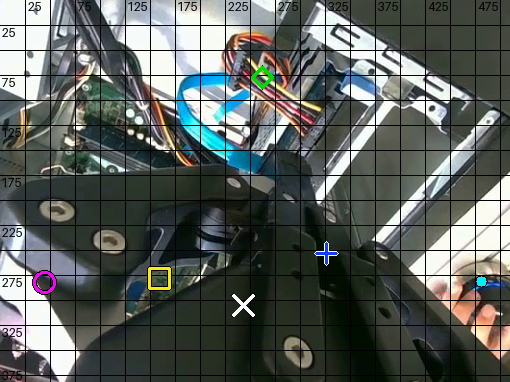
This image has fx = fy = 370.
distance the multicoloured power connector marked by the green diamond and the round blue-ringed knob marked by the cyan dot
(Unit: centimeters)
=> about 38.8 cm
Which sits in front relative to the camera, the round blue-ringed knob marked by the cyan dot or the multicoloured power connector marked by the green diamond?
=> the multicoloured power connector
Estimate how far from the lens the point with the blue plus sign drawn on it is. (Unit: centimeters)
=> about 11.1 cm
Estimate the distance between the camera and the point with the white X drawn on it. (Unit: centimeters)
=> about 8.0 cm
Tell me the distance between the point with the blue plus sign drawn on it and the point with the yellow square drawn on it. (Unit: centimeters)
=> about 38.3 cm
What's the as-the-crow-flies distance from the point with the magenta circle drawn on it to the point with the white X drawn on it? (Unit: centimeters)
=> about 3.9 cm
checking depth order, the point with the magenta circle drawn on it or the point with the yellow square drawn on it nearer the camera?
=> the point with the magenta circle drawn on it
